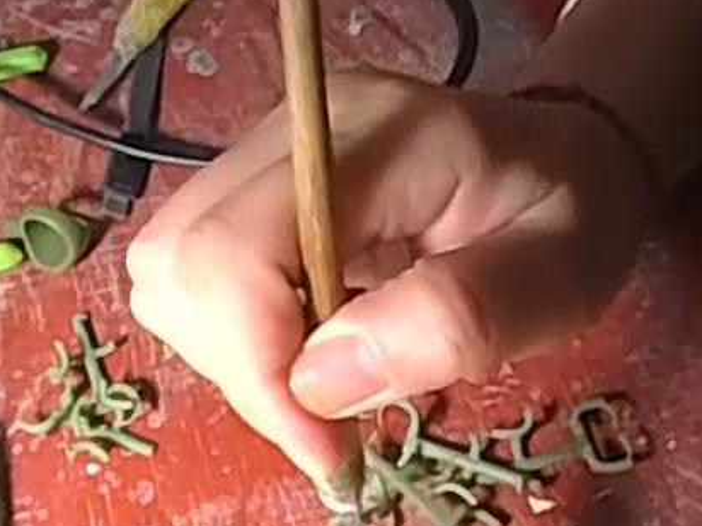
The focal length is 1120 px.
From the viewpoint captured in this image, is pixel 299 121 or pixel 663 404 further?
pixel 663 404

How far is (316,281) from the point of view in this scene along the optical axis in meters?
0.20

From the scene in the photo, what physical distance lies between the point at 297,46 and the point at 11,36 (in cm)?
29.4

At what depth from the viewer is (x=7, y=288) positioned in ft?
1.22

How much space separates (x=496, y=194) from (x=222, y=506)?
0.15 metres

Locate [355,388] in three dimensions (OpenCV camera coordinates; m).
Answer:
(0.001, 0.022, 0.201)

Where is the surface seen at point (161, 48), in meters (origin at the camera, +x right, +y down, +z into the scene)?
(-0.072, -0.081, 0.415)

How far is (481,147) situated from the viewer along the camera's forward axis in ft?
0.68

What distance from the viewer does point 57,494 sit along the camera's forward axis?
332 millimetres

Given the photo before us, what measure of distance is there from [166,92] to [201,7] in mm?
43

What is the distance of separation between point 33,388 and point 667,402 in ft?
0.62

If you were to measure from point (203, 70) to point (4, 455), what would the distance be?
6.16 inches

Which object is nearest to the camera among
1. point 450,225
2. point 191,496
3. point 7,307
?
point 450,225

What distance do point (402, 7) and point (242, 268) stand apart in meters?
0.25

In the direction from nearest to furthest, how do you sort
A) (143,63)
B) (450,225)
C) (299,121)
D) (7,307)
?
(299,121) < (450,225) < (7,307) < (143,63)

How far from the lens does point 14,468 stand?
338mm

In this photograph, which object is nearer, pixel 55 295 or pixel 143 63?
pixel 55 295

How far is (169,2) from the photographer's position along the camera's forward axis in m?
0.42

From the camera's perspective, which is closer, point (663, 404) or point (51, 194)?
point (663, 404)

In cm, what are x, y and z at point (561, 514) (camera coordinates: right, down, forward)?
(5.7, 6.8, 31.5)

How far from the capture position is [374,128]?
0.661ft

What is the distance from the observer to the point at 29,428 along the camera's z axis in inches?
13.38

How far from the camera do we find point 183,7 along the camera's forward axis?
0.42 metres
